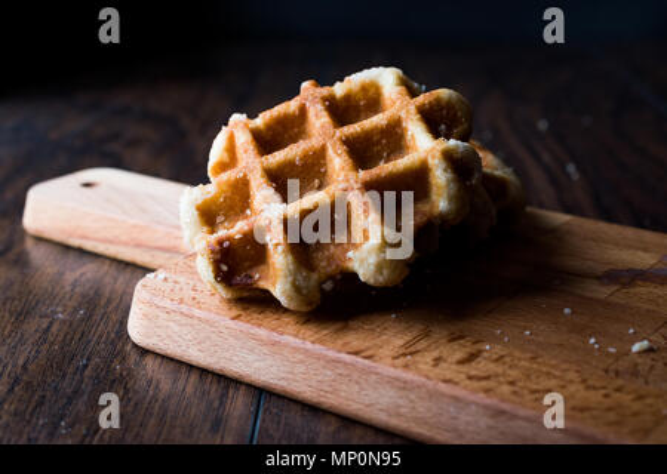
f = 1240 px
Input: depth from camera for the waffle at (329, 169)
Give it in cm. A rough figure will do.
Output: 44 centimeters
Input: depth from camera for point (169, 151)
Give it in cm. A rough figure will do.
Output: 66 centimeters
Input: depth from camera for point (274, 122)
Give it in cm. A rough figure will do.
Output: 45 centimeters
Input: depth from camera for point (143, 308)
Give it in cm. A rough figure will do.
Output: 42 centimeters
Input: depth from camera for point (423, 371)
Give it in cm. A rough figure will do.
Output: 38 centimeters
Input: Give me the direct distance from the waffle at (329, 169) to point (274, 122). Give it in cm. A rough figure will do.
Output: 3 centimeters
